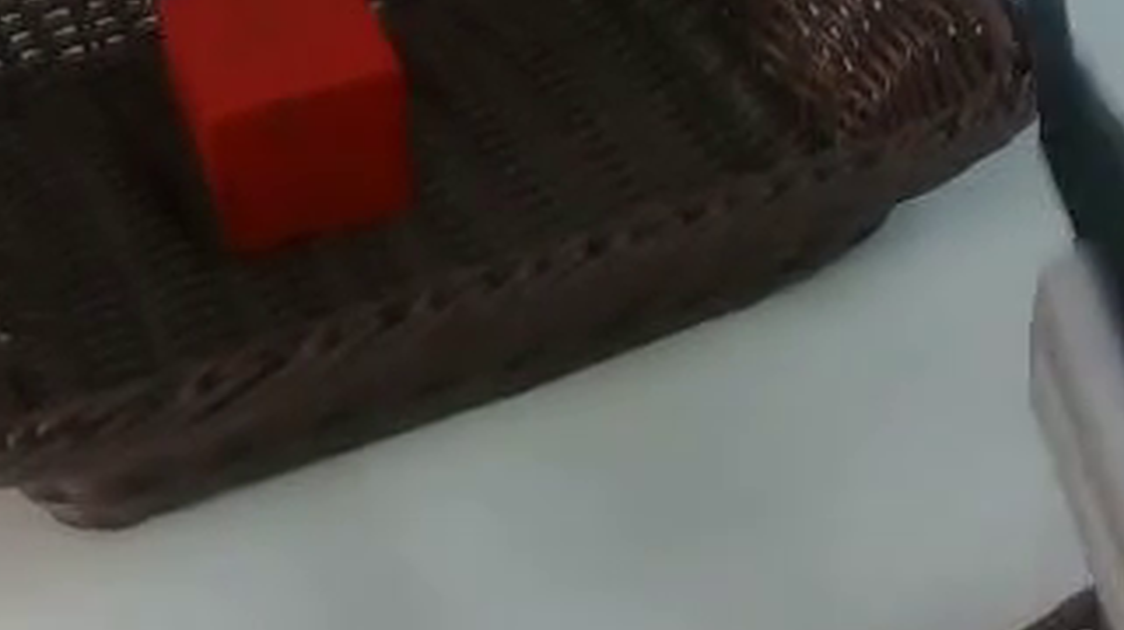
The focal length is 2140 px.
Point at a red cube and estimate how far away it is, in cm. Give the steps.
Location: (285, 99)
Endpoints: (189, 128), (401, 68)
Size in pixels = √((401 - 189)² + (128 - 68)²) = 220 px
Physical size ≈ 5.3 cm
Distance = focal length · physical size / size in pixels = 2140 · 5.3 / 220 = 51.6 cm
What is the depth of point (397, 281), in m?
0.538
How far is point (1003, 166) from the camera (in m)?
0.579
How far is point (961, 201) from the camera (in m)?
0.571
